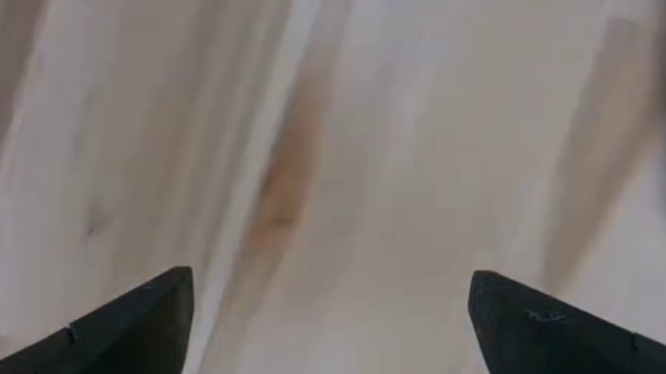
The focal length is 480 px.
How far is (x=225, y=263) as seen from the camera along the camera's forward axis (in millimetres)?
164

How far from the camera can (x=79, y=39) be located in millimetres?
158

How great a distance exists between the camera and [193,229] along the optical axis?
163 millimetres

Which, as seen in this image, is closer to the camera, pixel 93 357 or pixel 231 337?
pixel 93 357

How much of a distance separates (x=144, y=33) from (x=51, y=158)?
54mm

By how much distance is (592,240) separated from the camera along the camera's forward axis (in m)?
0.177

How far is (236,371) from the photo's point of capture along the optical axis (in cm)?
16.6

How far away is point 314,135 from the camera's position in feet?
0.546

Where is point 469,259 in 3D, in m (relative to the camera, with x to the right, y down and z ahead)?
(0.048, 0.026, 0.173)

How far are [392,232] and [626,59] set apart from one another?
100 millimetres

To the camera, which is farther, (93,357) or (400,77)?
(400,77)

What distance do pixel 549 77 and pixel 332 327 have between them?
0.377 ft

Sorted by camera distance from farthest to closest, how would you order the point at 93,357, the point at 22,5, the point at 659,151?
the point at 659,151
the point at 22,5
the point at 93,357

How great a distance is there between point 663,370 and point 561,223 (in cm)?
11.7

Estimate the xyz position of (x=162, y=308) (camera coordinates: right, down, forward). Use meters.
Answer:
(-0.031, 0.022, 0.082)

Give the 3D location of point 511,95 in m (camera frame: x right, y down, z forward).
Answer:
(0.061, -0.031, 0.173)

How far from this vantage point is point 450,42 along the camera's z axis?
0.170 m

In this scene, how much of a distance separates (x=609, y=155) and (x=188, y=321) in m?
0.154

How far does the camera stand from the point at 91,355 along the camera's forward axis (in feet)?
0.203

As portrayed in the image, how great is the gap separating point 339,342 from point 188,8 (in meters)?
0.127

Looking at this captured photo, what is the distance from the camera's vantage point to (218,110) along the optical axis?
0.535 feet

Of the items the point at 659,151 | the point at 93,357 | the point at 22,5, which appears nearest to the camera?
the point at 93,357
